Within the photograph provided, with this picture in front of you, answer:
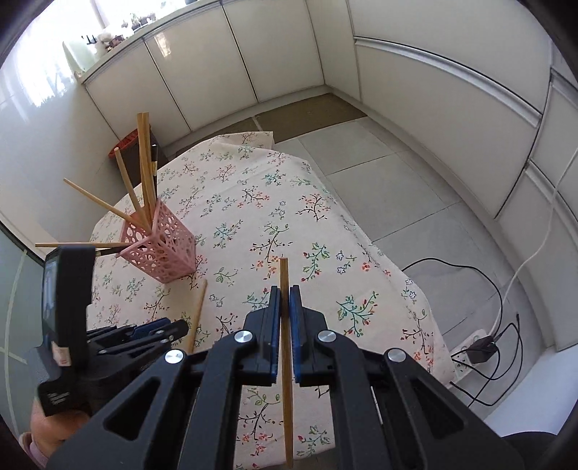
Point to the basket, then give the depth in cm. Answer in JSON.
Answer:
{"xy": [163, 248], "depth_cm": 25.2}

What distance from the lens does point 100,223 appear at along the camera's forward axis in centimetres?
48.9

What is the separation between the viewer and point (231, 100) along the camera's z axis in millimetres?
1009

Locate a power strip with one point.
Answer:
(463,359)

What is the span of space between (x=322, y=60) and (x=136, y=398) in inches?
53.63

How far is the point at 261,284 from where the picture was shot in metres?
0.273

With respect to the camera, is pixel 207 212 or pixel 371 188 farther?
pixel 371 188

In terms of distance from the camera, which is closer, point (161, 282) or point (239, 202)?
point (161, 282)

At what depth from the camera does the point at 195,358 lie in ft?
0.222

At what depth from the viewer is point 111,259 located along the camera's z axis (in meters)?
0.386

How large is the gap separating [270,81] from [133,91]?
736 millimetres

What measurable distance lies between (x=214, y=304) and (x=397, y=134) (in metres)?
0.880

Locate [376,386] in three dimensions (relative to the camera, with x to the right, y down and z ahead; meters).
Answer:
(0.031, 0.050, 0.059)

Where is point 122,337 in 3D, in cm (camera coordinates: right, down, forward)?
(-16.4, 9.9, 16.3)

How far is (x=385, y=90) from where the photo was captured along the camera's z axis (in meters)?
0.617

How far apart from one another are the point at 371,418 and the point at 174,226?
0.319 m

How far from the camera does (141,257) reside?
0.251m

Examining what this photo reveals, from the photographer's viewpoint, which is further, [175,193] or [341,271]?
[175,193]

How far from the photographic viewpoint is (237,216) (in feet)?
1.142
